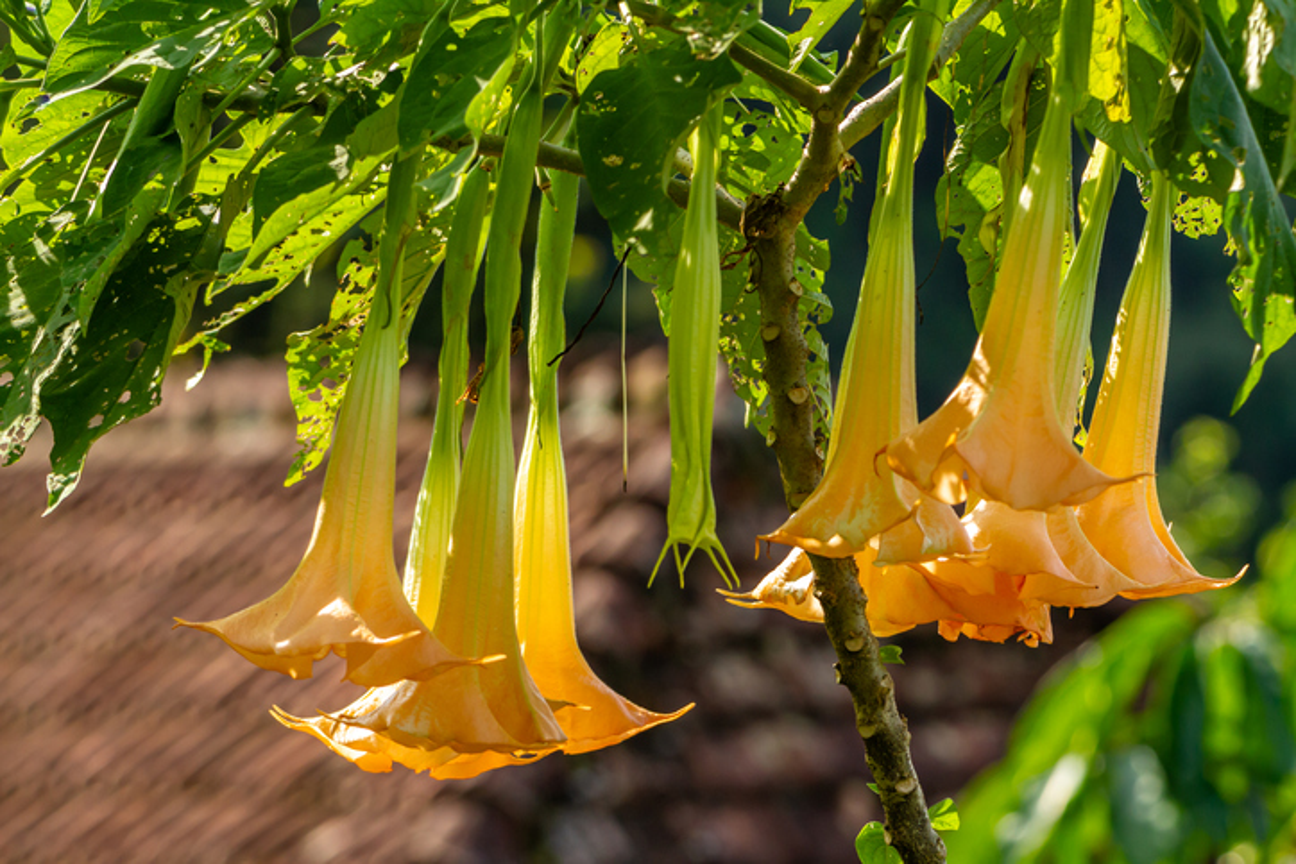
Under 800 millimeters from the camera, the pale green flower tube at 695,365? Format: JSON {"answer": true}
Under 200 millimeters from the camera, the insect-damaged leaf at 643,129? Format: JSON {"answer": false}
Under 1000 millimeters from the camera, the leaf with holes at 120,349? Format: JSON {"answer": true}
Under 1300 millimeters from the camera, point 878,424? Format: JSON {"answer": true}
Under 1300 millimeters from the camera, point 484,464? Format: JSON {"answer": true}
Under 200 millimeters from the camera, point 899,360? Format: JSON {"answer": false}
